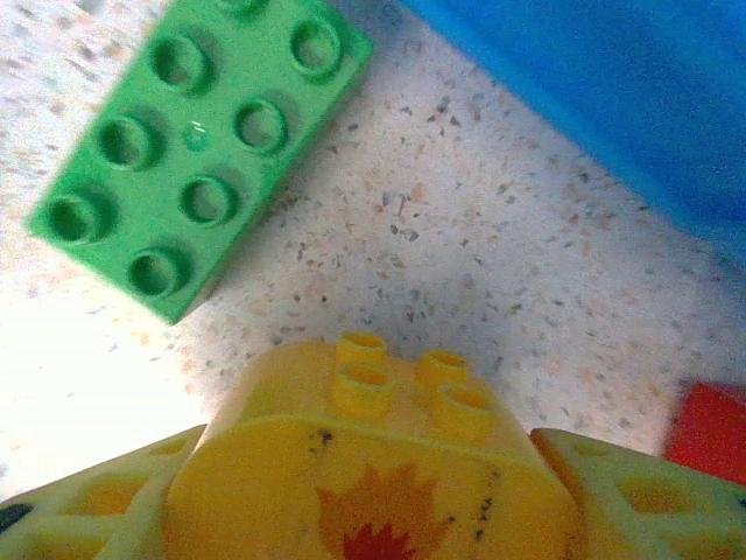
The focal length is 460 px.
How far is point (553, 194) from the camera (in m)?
0.105
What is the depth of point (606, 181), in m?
0.105
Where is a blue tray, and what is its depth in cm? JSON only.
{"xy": [641, 81], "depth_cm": 5.8}
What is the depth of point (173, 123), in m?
0.079
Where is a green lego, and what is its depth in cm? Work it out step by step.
Position in the image: (180, 166)
Endpoints: (122, 79), (278, 186)
Apparent span = sqrt((278 - 122)^2 + (186 - 79)^2) = 189 px
True span: about 3.1 cm
Depth = focal length * true span / apparent span = 460 * 3.1 / 189 = 7.5 cm
